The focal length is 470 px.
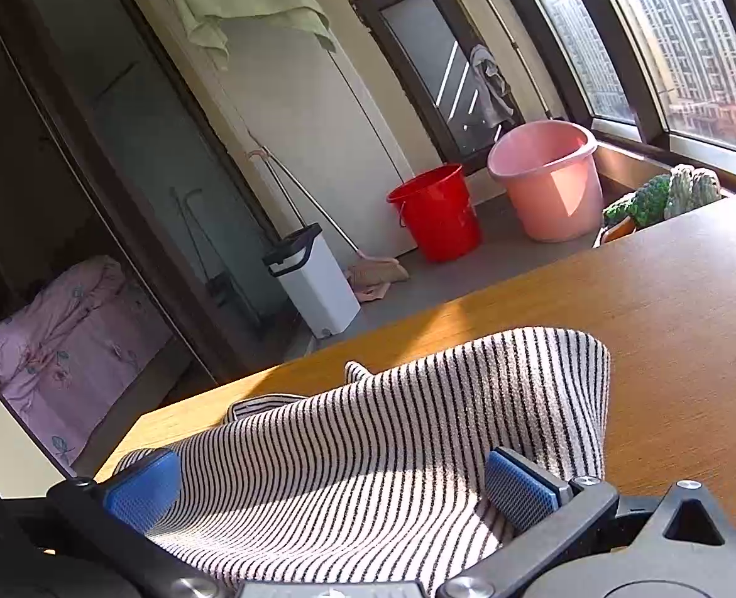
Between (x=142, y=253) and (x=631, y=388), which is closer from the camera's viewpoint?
(x=631, y=388)

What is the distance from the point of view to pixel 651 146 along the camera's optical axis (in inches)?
49.47

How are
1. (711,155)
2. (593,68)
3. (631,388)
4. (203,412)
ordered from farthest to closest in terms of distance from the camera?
1. (593,68)
2. (711,155)
3. (203,412)
4. (631,388)

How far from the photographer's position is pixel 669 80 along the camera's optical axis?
104.4 centimetres

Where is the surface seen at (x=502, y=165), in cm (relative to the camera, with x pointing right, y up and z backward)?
(51.6, 51.3, -169.0)

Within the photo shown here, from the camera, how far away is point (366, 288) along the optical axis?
6.472 feet

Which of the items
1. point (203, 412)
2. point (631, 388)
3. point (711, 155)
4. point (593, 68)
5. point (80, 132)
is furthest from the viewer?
point (593, 68)

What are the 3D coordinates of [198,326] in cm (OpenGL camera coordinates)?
(-53.8, -8.1, -141.7)

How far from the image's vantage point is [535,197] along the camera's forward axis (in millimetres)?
1501

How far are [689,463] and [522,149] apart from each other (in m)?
1.806

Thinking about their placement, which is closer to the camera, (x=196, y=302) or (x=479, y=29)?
(x=196, y=302)

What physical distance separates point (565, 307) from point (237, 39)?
206.5cm

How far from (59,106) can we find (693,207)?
178.9 centimetres

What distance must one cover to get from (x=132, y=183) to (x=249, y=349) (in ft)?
2.249

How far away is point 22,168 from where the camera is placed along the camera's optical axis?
1.315 metres

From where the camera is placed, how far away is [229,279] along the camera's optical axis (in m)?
2.054

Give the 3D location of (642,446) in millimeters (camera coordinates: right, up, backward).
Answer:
(107, -54, -151)

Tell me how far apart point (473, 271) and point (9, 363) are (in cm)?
162.0

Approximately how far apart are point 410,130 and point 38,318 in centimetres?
170.1

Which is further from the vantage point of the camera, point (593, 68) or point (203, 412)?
point (593, 68)

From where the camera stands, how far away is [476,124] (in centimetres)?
199.7

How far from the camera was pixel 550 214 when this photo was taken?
1.510m

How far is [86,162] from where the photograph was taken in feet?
3.932
